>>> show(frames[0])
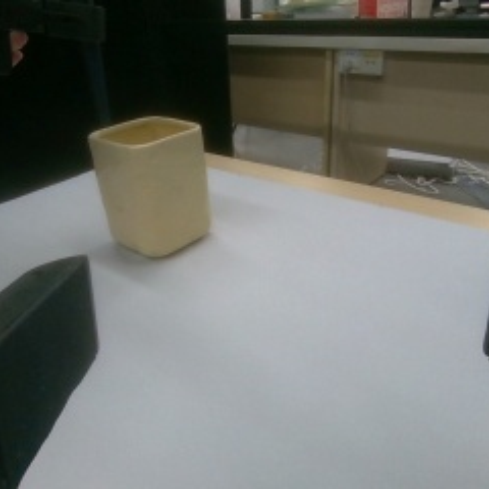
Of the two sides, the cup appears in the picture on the left.
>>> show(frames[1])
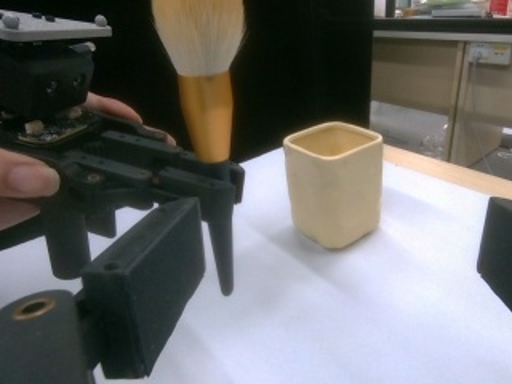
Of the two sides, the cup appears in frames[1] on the right.
